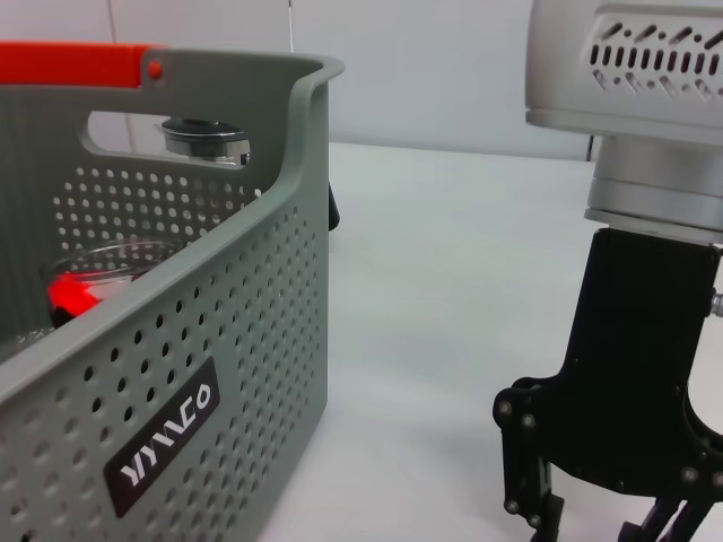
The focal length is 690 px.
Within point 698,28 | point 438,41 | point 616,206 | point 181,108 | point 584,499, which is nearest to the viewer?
point 698,28

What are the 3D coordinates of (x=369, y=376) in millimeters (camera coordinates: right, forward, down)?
(10, 420, 62)

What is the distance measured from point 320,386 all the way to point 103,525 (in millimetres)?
176

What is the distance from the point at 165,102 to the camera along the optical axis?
380 mm

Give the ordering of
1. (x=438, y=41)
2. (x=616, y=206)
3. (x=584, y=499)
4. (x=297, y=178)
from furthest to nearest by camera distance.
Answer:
(x=438, y=41)
(x=584, y=499)
(x=297, y=178)
(x=616, y=206)

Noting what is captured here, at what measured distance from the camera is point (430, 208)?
67.0 cm

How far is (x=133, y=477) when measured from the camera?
8.21 inches

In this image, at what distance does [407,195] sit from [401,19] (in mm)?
247

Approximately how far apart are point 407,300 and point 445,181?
0.27 meters

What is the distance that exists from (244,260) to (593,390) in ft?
0.44

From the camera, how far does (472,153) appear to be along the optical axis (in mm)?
846

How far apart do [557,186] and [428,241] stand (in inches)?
7.65

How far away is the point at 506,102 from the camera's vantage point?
31.77 inches

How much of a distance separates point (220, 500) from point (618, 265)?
168 mm

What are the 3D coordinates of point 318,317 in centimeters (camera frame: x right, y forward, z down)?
(-1.8, 34.6, 2.1)

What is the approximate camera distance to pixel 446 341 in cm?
45.4

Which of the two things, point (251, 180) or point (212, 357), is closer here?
point (212, 357)

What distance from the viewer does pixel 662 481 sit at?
243 millimetres

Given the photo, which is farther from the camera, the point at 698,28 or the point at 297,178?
the point at 297,178

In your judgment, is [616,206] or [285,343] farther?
[285,343]

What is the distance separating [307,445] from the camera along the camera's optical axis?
14.36 inches

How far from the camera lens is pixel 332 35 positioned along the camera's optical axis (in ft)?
2.81

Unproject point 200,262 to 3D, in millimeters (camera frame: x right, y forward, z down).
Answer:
(-48, 213, -4)
